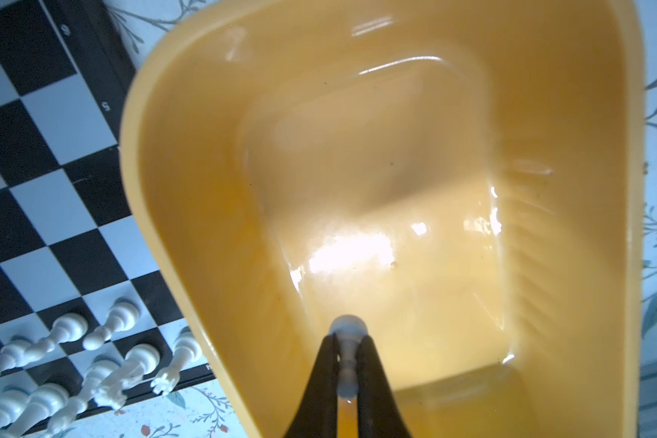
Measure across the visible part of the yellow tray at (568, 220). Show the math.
Real size ≈ 17.1 cm
Edges: (131, 211), (642, 211)
Apparent size = 642 − 131 = 511 px
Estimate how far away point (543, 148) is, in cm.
11.3
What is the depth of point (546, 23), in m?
0.087
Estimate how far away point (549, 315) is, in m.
0.139
